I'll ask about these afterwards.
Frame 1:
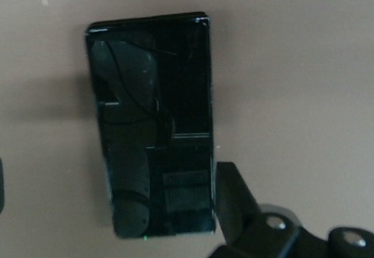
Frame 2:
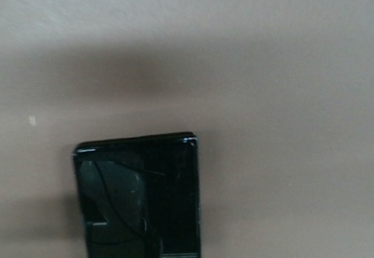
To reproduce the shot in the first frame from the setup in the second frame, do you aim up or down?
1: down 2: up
1
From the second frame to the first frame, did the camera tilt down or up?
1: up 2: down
2
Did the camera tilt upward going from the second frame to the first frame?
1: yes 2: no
2
